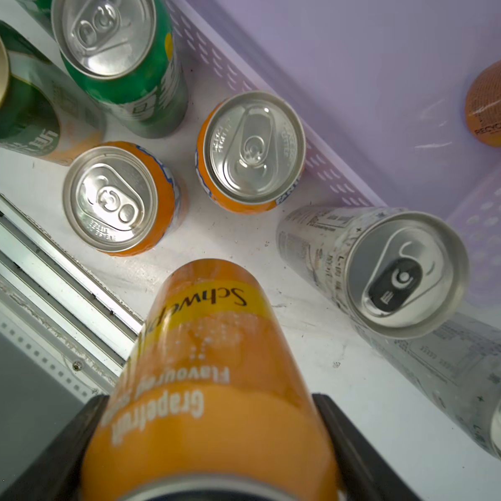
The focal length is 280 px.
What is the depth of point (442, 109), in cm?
24.7
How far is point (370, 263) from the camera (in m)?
0.128
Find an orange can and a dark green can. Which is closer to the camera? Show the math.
Orange can: at (211, 423), depth ≈ 5.4 cm
Dark green can: at (114, 39), depth ≈ 15.0 cm
Compare the depths: 5.4 < 15.0
Answer: orange can
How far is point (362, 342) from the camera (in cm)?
28.1
